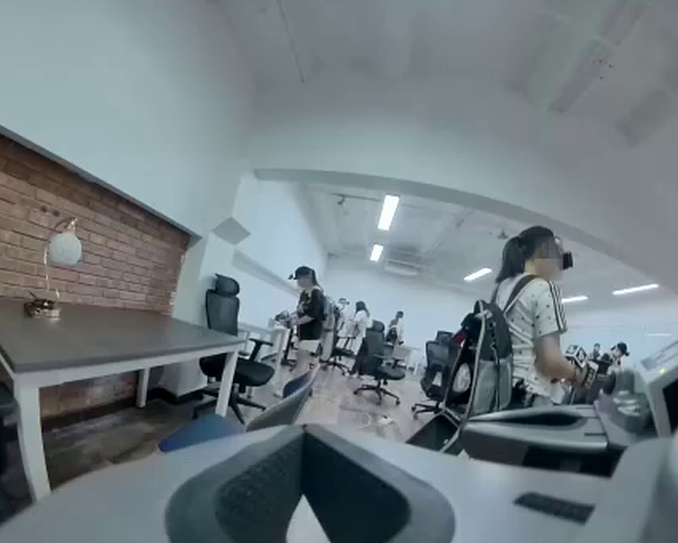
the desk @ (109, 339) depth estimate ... 57 cm
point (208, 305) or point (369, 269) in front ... point (208, 305)
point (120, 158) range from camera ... 91 cm
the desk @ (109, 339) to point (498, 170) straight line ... 256 cm
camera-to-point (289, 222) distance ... 353 cm
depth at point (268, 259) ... 302 cm
